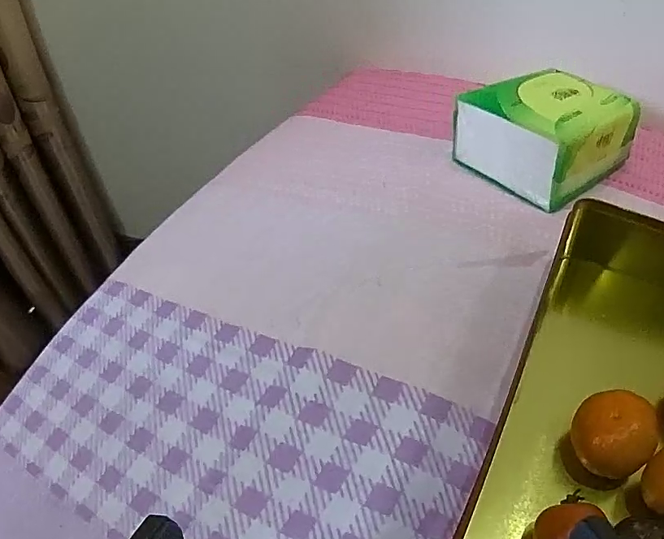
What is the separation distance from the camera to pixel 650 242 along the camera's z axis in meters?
0.255

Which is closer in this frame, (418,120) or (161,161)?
(418,120)

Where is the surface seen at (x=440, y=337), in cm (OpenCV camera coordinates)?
(5.7, 3.5, 25.9)

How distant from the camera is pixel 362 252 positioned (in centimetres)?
31.8

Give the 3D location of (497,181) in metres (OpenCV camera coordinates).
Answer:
(0.122, -0.070, 0.360)

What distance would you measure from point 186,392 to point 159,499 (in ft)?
0.202

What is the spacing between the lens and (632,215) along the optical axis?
25.4 cm

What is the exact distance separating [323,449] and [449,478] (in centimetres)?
5.9

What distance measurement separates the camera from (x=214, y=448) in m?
0.227

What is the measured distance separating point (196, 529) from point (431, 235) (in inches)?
8.88

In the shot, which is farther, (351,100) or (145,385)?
(351,100)

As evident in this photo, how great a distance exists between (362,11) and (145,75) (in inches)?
16.20

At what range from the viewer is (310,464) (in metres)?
0.214

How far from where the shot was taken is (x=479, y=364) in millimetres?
243

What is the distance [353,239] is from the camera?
32.9 cm

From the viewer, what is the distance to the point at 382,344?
0.851 feet

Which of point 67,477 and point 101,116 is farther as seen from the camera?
point 101,116

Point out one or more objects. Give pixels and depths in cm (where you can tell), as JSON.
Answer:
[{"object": "green tissue box", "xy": [546, 134], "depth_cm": 30.4}, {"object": "tray", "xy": [530, 390]}]
